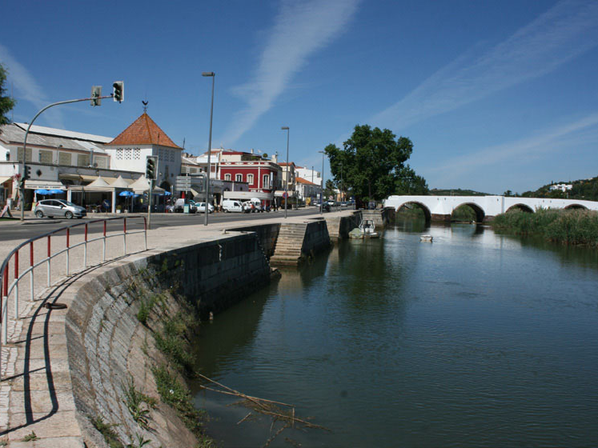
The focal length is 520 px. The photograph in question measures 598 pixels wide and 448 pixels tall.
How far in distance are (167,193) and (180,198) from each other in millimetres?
7661

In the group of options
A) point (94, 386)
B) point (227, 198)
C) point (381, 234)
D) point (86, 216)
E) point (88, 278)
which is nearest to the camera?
point (94, 386)

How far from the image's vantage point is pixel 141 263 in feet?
35.4

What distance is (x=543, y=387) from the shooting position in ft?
34.5

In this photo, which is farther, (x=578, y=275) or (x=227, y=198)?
(x=227, y=198)

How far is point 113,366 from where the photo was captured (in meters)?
6.53

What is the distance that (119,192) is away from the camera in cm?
4680

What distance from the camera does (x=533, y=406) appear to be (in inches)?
379

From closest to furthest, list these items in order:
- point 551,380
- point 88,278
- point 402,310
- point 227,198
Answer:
point 88,278 < point 551,380 < point 402,310 < point 227,198

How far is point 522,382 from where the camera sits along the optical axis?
10.7 meters

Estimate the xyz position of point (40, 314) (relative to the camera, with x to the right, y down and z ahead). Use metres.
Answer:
(-3.20, 1.12, 6.42)

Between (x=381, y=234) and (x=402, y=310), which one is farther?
(x=381, y=234)

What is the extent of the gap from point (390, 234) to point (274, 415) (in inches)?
1826

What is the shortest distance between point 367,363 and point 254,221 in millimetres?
21849

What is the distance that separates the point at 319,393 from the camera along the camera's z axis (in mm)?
9629

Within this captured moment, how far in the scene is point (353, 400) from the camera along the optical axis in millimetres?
9464

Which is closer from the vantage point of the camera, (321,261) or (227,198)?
(321,261)

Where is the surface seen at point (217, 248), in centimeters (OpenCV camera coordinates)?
(-248, 74, 1584)

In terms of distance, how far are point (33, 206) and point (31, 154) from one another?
12599 mm

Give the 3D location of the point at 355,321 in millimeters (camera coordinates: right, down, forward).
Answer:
(1655, 2838, 15326)

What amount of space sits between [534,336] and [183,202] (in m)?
43.2

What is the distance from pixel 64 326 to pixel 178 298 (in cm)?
619

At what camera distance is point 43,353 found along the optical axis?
203 inches
